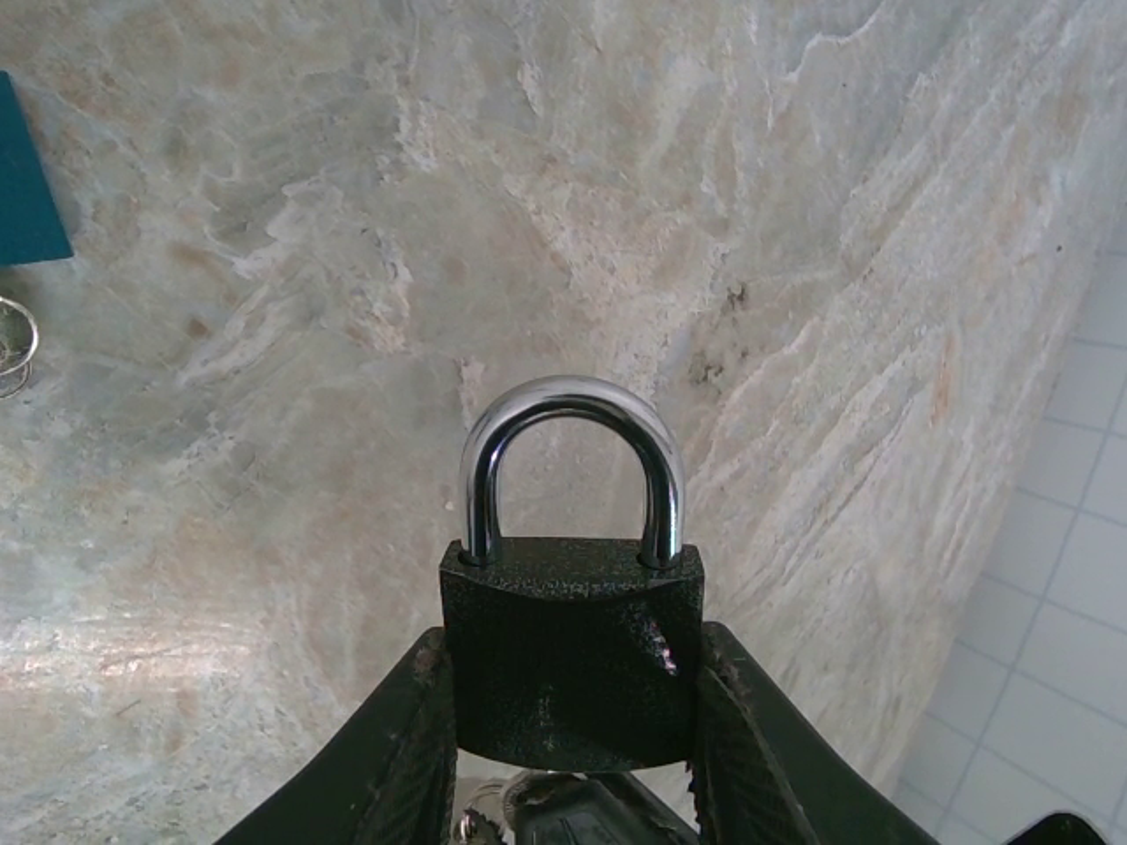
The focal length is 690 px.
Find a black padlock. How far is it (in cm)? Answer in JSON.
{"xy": [573, 634], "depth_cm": 8.7}
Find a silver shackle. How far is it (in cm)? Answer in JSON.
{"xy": [596, 400], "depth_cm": 8.8}
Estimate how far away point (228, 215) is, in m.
0.166
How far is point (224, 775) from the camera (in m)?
0.203
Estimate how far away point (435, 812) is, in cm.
8.1
